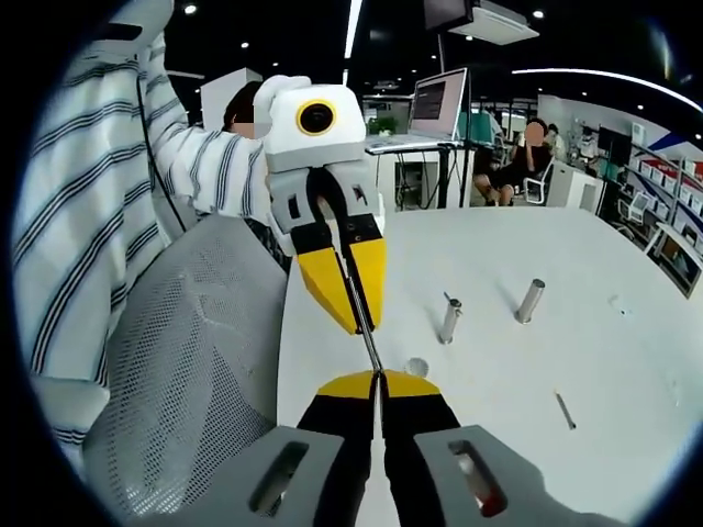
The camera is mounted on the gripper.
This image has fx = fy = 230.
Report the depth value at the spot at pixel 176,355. 0.155 m
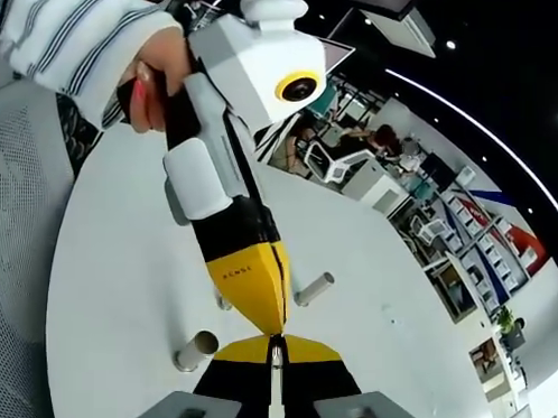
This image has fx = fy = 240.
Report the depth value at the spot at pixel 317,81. 0.126 m
